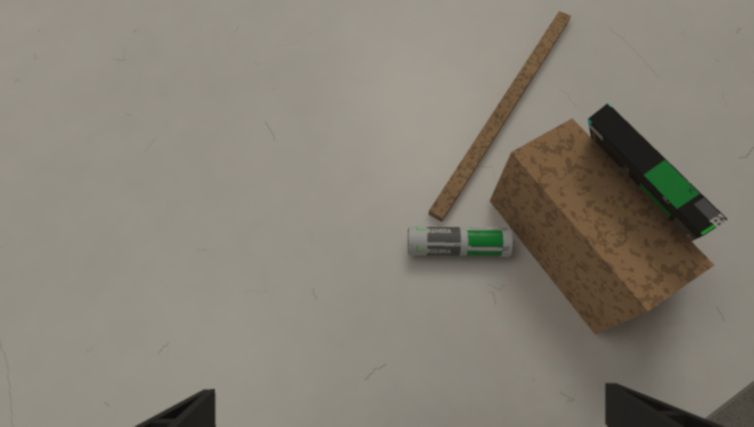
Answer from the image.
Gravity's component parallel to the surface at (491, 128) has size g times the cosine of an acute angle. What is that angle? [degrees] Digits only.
90
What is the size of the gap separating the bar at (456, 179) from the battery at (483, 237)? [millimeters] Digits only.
6
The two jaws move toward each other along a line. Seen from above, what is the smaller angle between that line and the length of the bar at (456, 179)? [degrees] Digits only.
57
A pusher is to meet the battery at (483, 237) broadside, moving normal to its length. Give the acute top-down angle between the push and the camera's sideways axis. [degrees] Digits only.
85
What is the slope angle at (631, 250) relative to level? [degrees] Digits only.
0
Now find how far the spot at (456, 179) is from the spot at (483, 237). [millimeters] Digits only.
39
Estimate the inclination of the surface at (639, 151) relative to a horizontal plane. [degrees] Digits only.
31
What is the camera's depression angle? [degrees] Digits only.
65
